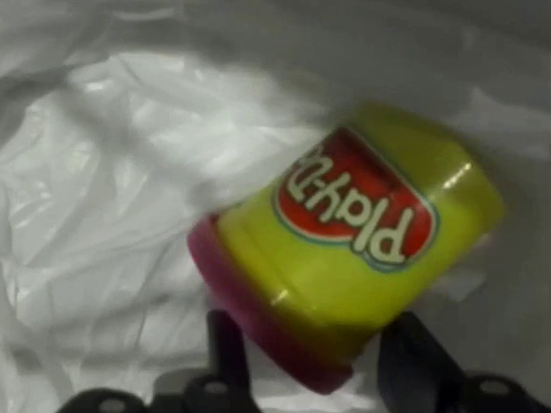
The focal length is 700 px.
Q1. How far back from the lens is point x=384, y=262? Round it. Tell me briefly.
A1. Around 14 centimeters.

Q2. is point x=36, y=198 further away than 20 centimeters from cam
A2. No.

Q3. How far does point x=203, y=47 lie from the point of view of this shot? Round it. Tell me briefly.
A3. About 16 centimeters.

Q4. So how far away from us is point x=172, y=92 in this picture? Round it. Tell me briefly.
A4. About 17 centimeters from the camera.

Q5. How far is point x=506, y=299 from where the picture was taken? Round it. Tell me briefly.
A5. About 17 centimeters from the camera.

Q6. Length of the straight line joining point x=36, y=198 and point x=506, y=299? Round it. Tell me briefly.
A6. approx 12 centimeters

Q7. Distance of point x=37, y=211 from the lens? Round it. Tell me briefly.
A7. Roughly 17 centimeters.

